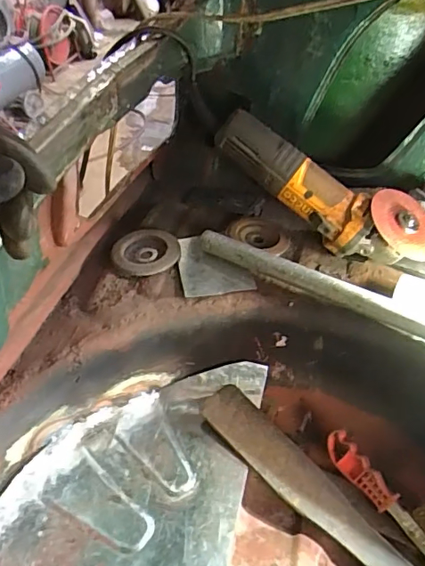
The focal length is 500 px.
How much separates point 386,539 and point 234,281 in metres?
0.328

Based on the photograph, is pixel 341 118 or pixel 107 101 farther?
pixel 341 118

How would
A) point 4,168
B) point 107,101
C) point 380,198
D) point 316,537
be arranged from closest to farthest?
1. point 4,168
2. point 107,101
3. point 316,537
4. point 380,198

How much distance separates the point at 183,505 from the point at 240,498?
0.200ft

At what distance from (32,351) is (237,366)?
0.243 meters

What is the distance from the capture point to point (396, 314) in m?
0.531

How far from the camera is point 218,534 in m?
0.508

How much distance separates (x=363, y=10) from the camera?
56.0 centimetres

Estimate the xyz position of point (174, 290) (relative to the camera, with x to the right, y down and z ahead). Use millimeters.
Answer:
(-46, 10, 617)

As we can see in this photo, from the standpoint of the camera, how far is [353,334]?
57.3 centimetres

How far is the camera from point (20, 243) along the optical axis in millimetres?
300

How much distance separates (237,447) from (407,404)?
203 mm

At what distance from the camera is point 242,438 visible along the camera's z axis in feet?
1.907

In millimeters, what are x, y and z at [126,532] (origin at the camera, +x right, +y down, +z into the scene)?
(-89, 261, 522)

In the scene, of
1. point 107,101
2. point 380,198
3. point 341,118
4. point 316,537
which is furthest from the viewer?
point 341,118

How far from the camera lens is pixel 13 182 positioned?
0.264 m

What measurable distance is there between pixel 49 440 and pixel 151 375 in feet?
0.450

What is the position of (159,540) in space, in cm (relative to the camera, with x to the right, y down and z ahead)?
(-5.5, 26.5, 51.2)

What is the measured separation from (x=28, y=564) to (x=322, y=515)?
0.308 m

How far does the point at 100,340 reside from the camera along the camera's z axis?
1.876ft

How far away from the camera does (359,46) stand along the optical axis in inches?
26.13

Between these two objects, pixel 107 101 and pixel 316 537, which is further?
pixel 316 537

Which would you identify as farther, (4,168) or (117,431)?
(117,431)
